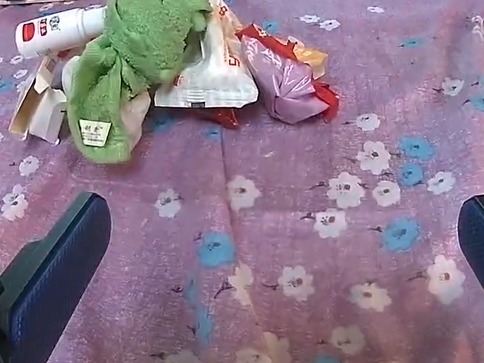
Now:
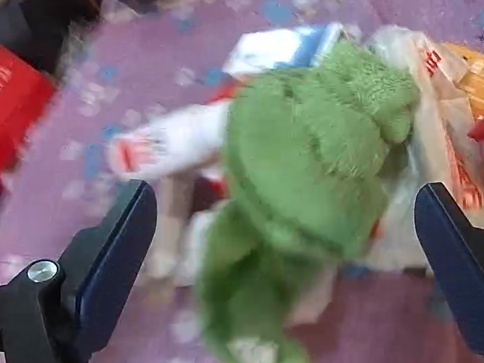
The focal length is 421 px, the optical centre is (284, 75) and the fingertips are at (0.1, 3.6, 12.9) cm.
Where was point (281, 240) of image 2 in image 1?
[135, 38]
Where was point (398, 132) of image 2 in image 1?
[198, 25]
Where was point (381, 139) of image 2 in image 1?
[190, 18]
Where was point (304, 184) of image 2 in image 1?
[152, 14]
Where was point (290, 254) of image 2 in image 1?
[135, 55]
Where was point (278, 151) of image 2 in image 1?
out of view
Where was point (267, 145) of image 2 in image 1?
out of view
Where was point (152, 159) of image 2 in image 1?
[46, 32]
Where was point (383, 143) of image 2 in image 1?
[190, 17]
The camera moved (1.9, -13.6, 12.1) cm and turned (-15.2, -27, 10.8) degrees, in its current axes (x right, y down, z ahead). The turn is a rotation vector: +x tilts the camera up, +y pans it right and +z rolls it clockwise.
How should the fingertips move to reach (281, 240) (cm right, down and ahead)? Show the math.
In image 1: (135, 38)
Lens distortion: small
Without the rotation = (135, 38) rotated by (15.2, 27, -10.8) degrees = (322, -66)
Disparity in y = -66 - 240 = -306 px
Pixels from centre = -66 - 75 = -141 px
Depth = (focal length * move down - pixels from centre * move ahead) / disparity = (421 * (-13.6) - (-141) * 12.1) / (-306) = (-5725.6 - (-1706.1)) / (-306) = -4019.5 / (-306) = 13.1 cm
Right of the camera: about -0.1 cm
Down from the camera: about 5.5 cm
From the fingertips = (right, down, depth) - fingertips = (-0.1, 5.5, 13.1) - (0.1, 3.6, 12.9) = (-0.2, 1.9, 0.2) cm
Is that point where the fingertips would close? maybe
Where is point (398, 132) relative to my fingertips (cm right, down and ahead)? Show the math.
In image 1: (198, 25)
Lens distortion: small
Without the rotation = (198, 25) rotated by (15.2, 27, -10.8) degrees = (381, -98)
Disparity in y = -98 - 132 = -230 px
Pixels from centre = -98 - 75 = -173 px
Depth = (focal length * move down - pixels from centre * move ahead) / disparity = (421 * (-13.6) - (-173) * 12.1) / (-230) = (-5725.6 - (-2093.3)) / (-230) = -3632.3 / (-230) = 15.8 cm
Right of the camera = (x - centre x) * depth / focal length = (398 - 284) * 15.8 / 421 = 4.3 cm
Down from the camera = (y - centre y) * depth / focal length = (132 - 75) * 15.8 / 421 = 2.1 cm
From the fingertips = (right, down, depth) - fingertips = (4.3, 2.1, 15.8) - (0.1, 3.6, 12.9) = (4.2, -1.5, 2.9) cm
Is that point where the fingertips would close? no
